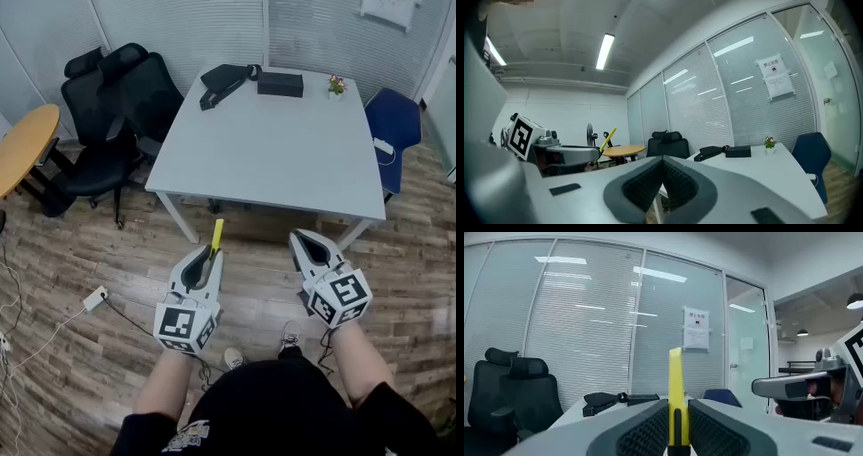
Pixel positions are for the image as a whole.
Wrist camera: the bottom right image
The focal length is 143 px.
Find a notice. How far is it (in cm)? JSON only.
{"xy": [694, 332], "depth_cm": 153.4}
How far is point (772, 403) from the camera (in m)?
1.78
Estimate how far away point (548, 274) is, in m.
1.12
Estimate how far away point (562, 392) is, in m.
1.02
